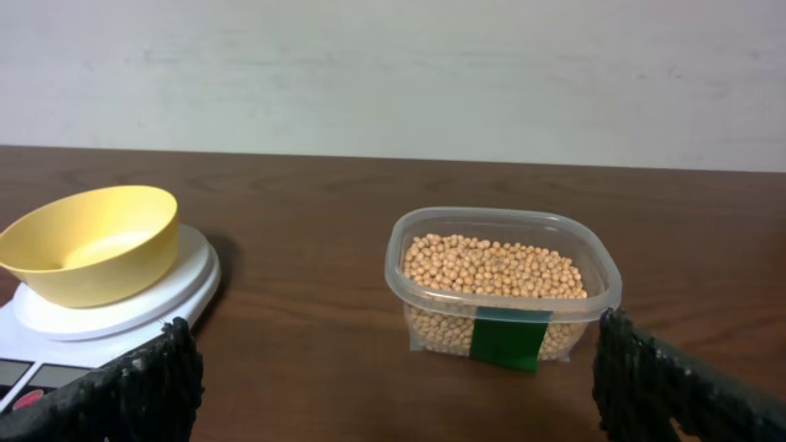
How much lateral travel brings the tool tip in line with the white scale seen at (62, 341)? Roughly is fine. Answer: 0.24 m to the left.
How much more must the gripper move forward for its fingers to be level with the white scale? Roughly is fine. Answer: Around 0.15 m.
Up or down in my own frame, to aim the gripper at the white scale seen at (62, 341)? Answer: Down.
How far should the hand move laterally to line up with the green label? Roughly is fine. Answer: 0.08 m to the right.
